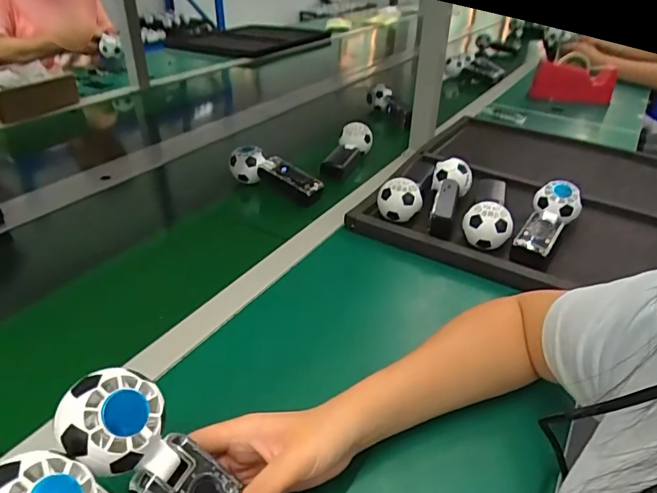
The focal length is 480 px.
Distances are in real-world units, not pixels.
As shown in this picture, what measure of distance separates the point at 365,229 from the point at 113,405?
451 millimetres

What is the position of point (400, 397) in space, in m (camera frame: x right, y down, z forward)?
(0.060, 0.125, 0.398)

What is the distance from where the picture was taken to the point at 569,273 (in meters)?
0.611

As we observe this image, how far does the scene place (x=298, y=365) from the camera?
0.546 meters

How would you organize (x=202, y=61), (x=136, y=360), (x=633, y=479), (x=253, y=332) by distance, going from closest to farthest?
(x=633, y=479)
(x=136, y=360)
(x=253, y=332)
(x=202, y=61)

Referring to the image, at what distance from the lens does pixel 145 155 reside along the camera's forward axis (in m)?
1.086

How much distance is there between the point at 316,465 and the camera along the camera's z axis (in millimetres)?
332

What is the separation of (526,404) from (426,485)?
0.422 ft

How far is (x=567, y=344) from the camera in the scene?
0.366 metres

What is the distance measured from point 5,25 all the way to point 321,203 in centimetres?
137.3

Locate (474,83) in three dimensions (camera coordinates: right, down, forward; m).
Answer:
(0.500, -0.556, 1.645)

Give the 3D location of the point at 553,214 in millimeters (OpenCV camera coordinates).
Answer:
(325, -46, 695)

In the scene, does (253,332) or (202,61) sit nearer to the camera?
(253,332)

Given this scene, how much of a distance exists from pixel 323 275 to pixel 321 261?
3.1 centimetres

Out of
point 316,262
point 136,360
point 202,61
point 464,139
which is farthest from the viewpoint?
point 202,61

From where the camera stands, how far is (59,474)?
250 mm

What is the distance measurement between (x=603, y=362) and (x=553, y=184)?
462 mm

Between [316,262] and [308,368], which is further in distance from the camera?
[316,262]

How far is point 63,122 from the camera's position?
1152 millimetres

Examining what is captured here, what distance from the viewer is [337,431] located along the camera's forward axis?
1.139ft

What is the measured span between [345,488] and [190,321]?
245 mm

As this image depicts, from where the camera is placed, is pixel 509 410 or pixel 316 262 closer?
pixel 509 410

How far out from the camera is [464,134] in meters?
1.067
